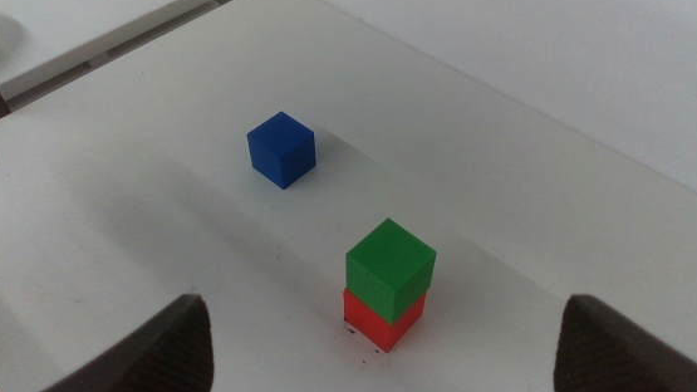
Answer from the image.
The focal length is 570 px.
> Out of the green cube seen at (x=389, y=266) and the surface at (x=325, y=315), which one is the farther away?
The surface at (x=325, y=315).
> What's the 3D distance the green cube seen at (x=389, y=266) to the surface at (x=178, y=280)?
21.5 centimeters.
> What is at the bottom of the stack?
A red cube
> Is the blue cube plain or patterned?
Plain, solid blue
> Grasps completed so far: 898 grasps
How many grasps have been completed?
898 grasps have been completed so far.
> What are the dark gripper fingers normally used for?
Grasping and holding objects
